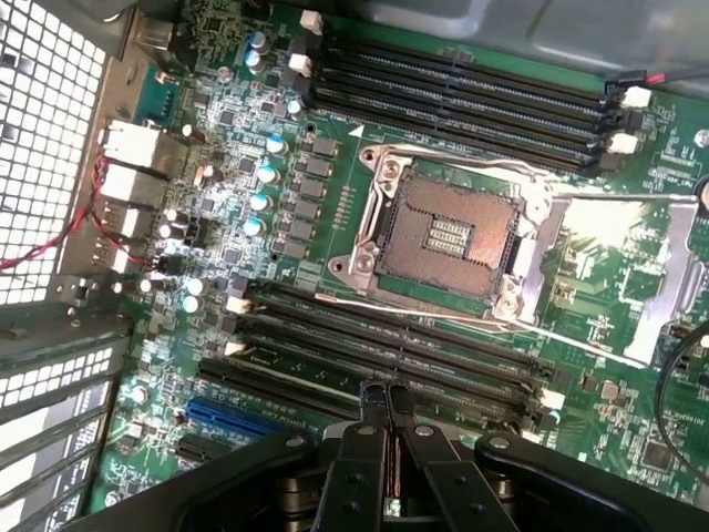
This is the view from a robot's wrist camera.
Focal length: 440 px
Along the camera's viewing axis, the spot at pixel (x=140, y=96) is 21.0 cm out.
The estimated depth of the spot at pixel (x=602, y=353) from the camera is 19.9 cm.
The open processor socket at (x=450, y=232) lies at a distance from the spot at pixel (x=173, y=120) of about 15.1 cm.
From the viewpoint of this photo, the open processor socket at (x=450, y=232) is 20.7 cm away.
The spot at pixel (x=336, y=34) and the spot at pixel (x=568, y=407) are 20.9 cm apart.
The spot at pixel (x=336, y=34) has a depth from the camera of 20.9 cm.
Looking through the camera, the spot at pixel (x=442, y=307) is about 20.8 cm away.
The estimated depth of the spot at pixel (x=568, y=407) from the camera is 20.3 cm.
